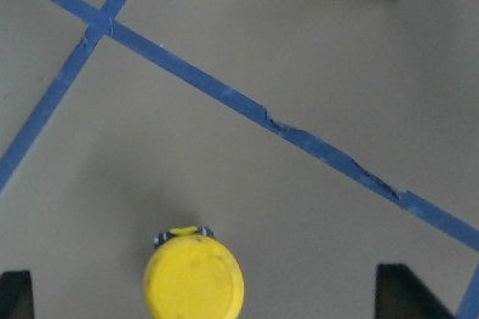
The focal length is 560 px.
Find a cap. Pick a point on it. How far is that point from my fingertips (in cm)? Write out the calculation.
Where the fingertips would meet: at (200, 280), depth: about 16.0 cm
Cap: at (193, 283), depth: about 21.4 cm
Ahead = object depth - fingertip depth = 21.4 - 16.0 = 5.4 cm
Right of the fingertips: about 0.1 cm
Down from the fingertips: about 2.0 cm
Distance = sqrt(ahead^2 + right^2 + down^2) = sqrt(5.4^2 + 0.1^2 + 2.0^2) = 5.8 cm
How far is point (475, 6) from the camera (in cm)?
31.5
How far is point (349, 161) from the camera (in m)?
0.298
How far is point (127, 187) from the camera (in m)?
0.298
